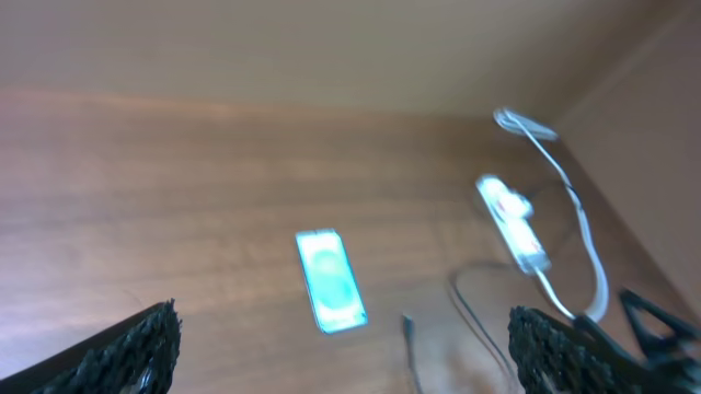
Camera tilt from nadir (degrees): 41°
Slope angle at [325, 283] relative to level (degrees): 2°
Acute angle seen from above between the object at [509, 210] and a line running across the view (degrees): 71°
